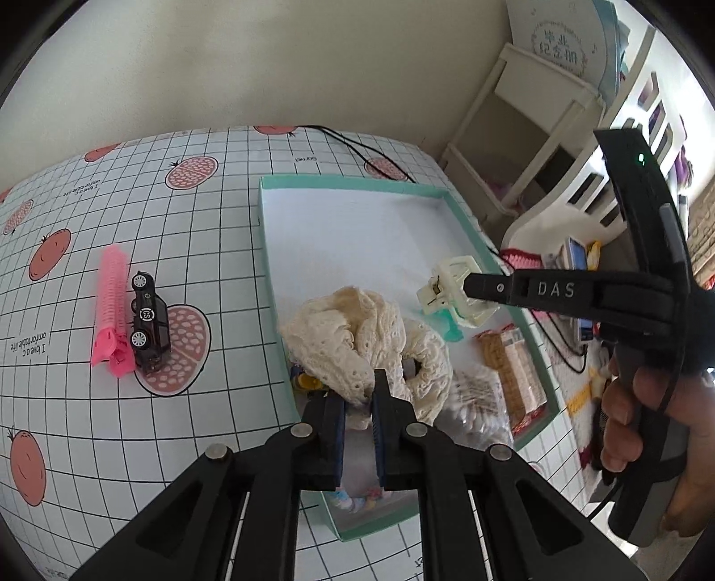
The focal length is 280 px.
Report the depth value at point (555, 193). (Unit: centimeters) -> 25.2 centimeters.
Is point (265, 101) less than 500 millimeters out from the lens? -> Yes.
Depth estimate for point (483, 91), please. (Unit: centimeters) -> 35.9 centimeters.
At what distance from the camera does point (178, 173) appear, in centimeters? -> 24.1 centimeters.
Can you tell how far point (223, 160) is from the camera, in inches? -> 10.6 inches.
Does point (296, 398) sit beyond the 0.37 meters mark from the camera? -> No.
